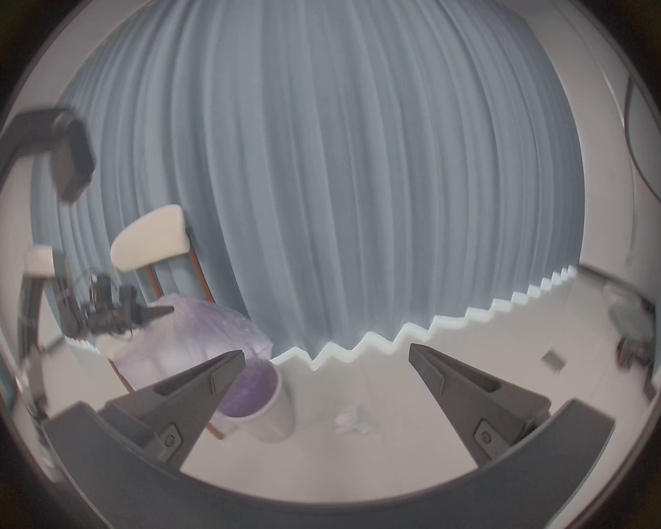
Camera-to-spot at (410, 390) range?
[a] 1.07 m [b] 0.76 m [c] 1.50 m [d] 0.54 m
d
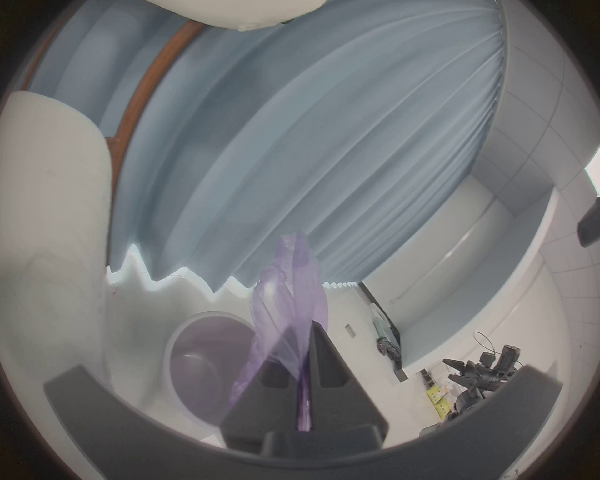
Camera-to-spot at (344, 225) range?
[a] 1.27 m [b] 0.71 m [c] 0.40 m
b
